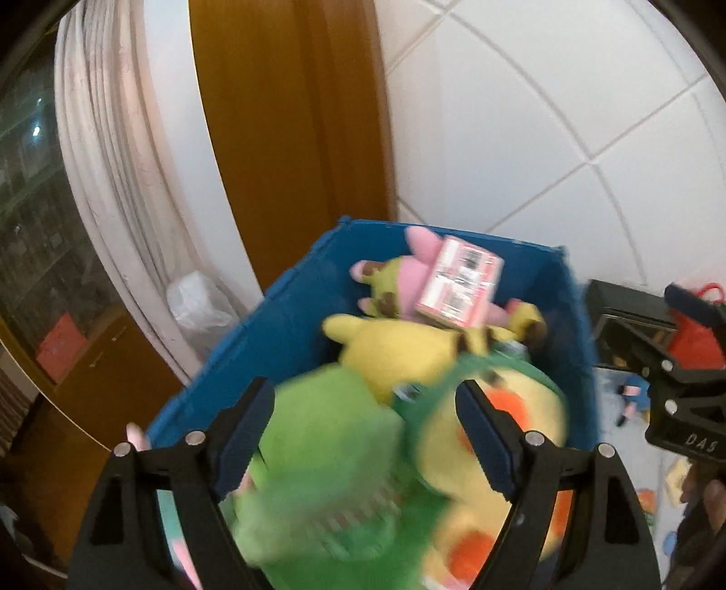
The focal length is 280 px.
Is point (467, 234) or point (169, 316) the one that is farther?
point (169, 316)

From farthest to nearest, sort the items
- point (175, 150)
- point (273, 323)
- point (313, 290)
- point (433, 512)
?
point (175, 150)
point (313, 290)
point (273, 323)
point (433, 512)

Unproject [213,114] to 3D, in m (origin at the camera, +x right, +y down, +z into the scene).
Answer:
(-0.346, -0.448, 0.465)

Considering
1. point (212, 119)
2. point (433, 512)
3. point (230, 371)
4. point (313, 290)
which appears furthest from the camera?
point (212, 119)

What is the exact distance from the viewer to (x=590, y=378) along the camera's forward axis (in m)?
0.194

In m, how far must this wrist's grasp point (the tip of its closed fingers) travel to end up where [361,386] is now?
0.082

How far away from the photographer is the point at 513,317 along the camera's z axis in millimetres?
301

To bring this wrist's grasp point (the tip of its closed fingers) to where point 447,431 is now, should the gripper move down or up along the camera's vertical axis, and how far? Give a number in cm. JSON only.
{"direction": "down", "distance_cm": 4.6}

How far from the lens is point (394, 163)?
1.865 ft

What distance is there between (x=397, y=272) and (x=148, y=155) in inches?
45.33

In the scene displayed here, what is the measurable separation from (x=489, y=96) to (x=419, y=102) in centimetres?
14.6

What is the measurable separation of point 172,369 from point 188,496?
1.388m

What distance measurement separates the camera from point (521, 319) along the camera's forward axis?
27.9cm

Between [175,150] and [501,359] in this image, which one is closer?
[501,359]

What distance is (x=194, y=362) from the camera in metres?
1.091

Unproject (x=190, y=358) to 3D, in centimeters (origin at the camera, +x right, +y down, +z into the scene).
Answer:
(-77.1, 23.1, 106.7)

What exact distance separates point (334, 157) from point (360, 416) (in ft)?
1.605

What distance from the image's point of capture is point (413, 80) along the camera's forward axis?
1.384ft

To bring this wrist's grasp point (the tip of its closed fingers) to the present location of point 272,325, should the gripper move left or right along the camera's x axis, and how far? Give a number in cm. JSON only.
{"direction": "left", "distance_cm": 11.7}

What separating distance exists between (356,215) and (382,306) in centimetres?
22.8

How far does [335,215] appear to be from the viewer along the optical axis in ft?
1.876

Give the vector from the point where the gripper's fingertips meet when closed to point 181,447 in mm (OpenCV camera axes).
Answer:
(-54, 7, -68)

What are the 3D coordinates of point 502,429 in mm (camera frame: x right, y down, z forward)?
(44, 39, 74)

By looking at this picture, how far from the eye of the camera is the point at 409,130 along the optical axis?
1.657 ft

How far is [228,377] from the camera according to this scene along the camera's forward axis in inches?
11.33

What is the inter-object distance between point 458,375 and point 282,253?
595 mm

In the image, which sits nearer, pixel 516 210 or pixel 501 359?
pixel 501 359
